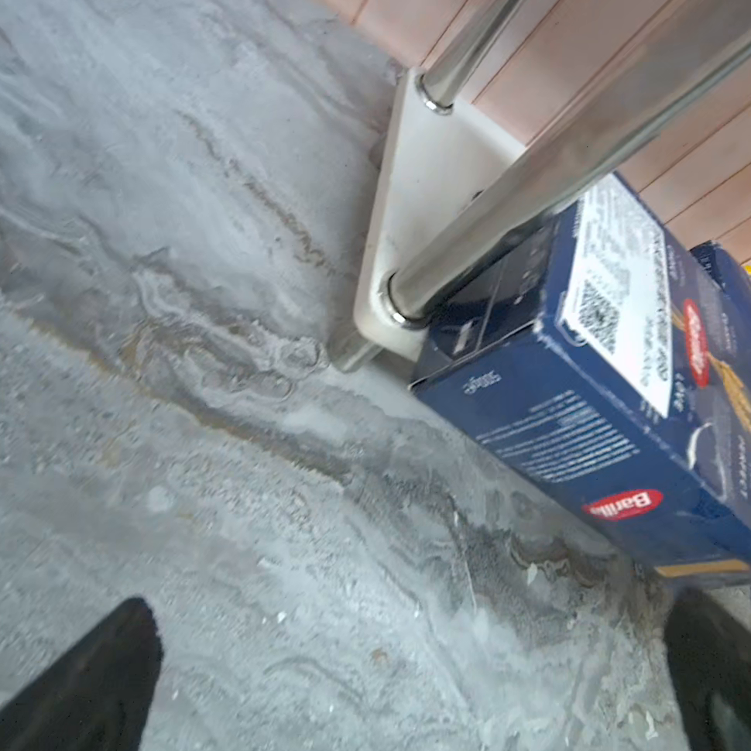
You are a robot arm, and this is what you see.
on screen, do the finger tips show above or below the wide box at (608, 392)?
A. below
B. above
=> A. below
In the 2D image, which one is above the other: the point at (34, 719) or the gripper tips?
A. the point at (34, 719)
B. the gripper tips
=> B. the gripper tips
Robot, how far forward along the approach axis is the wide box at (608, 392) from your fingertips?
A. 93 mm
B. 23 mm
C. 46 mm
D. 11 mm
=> A. 93 mm
